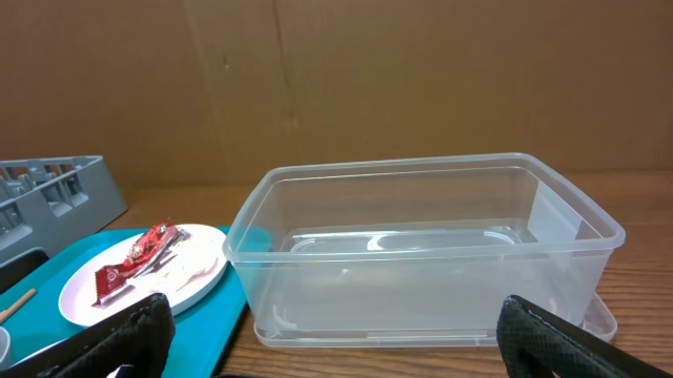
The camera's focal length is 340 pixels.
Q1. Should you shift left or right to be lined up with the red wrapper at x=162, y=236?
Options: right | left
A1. left

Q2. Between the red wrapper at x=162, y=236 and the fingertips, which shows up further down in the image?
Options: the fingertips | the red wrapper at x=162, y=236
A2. the fingertips

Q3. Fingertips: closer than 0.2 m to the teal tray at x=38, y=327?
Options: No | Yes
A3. No

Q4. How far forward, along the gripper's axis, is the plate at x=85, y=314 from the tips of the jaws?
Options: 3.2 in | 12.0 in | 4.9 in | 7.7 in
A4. 7.7 in

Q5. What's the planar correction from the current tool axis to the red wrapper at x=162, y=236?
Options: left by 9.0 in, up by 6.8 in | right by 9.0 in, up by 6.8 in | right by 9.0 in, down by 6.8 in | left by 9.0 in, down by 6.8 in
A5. left by 9.0 in, down by 6.8 in

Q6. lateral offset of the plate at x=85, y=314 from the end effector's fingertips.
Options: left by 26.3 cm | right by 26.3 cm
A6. left by 26.3 cm

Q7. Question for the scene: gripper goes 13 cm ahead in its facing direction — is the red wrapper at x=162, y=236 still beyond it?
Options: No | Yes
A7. Yes

